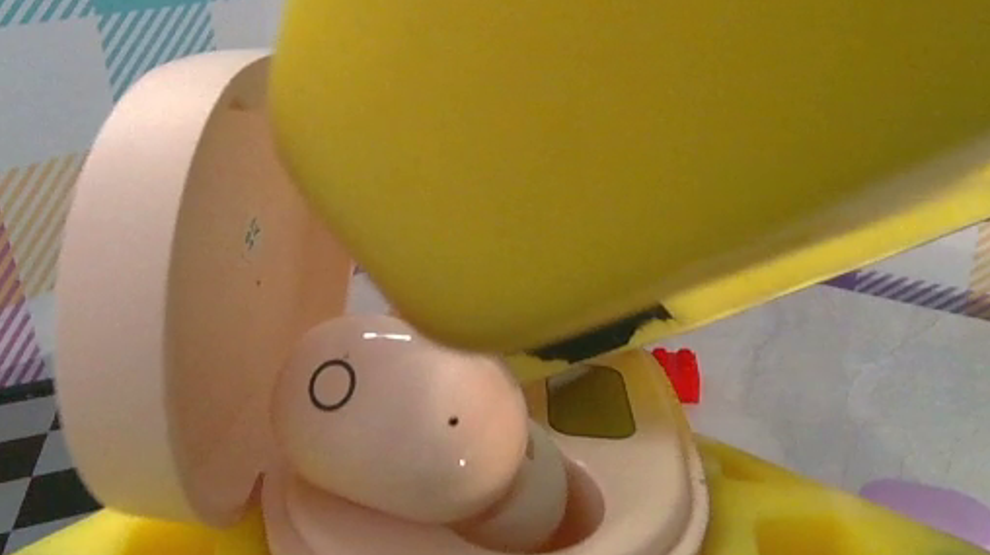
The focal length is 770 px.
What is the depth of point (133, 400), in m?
0.05
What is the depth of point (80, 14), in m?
0.51
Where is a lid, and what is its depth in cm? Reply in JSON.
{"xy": [197, 263], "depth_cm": 5.2}
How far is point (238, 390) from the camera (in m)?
0.06
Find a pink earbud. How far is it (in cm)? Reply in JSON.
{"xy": [410, 427], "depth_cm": 5.3}
